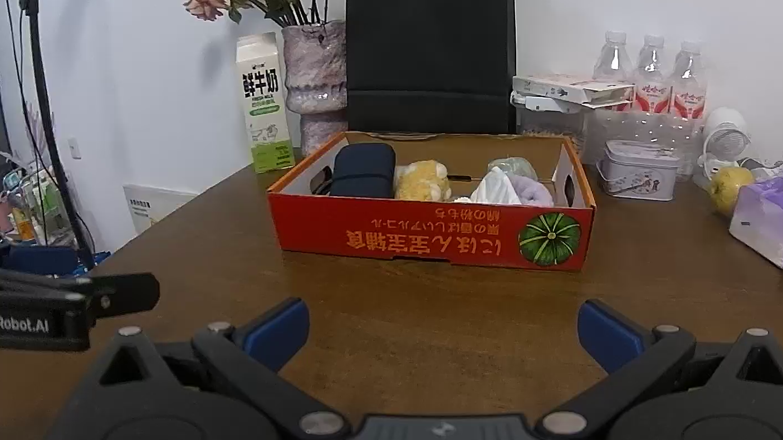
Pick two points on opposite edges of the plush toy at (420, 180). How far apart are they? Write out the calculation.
Physical span ~ 6.4 cm
Endpoints: (395, 180), (448, 180)
Span in pixels = 448 - 395 = 53 px
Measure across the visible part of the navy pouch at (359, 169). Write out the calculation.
Physical span ~ 7.4 cm
Endpoints: (333, 168), (395, 171)
Span in pixels = sqrt((395 - 333)**2 + (171 - 168)**2) = 62 px
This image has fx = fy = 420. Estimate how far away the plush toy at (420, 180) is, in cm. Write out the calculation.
Distance = focal length * physical span / span in pixels = 420 * 6.4 / 53 = 50.7 cm
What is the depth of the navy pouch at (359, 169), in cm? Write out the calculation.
Distance = focal length * physical span / span in pixels = 420 * 7.4 / 62 = 50.1 cm
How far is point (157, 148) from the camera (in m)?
0.963
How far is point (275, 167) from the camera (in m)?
0.674
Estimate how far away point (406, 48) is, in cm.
57.6
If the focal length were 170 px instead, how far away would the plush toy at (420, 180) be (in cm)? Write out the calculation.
Distance = focal length * physical span / span in pixels = 170 * 6.4 / 53 = 20.5 cm
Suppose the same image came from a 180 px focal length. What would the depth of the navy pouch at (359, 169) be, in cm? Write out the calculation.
Distance = focal length * physical span / span in pixels = 180 * 7.4 / 62 = 21.5 cm
